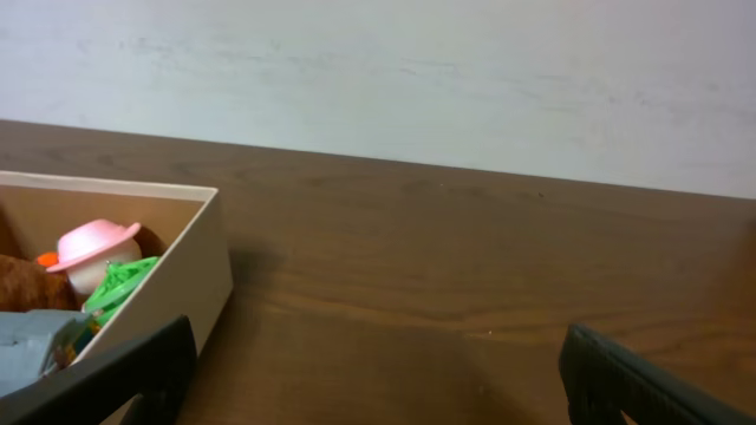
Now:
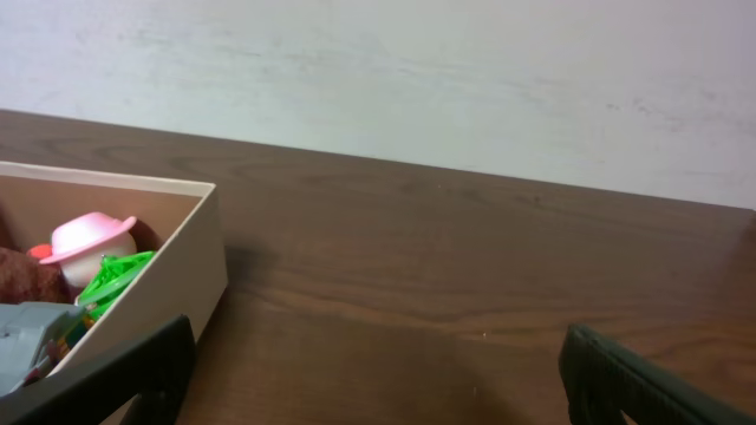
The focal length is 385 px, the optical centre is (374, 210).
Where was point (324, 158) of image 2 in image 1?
[326, 160]
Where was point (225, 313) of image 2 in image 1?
[230, 316]
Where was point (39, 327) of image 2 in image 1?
[47, 334]
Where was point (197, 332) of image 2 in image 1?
[202, 335]
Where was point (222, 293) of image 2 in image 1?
[227, 297]
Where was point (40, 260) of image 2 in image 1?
[47, 268]
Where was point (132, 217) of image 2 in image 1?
[137, 224]
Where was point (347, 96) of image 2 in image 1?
[348, 97]
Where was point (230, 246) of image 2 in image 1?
[235, 249]
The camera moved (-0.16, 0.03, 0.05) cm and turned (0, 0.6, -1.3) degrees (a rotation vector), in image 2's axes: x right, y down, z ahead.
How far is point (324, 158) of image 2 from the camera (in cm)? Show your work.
Match in image 1: (326, 160)
Lens distortion: small
Without the rotation = (326, 160) rotated by (0, -0.6, 1.3) degrees = (323, 159)
Shift in x = 323 - 324 = -1 px, too small to triangulate
Depth: about 59.1 cm
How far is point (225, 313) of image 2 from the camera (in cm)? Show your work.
Match in image 1: (230, 316)
Lens distortion: small
Without the rotation = (230, 316) rotated by (0, -0.6, 1.3) degrees = (223, 313)
Shift in x = 223 - 225 = -2 px, too small to triangulate
Depth: about 31.5 cm
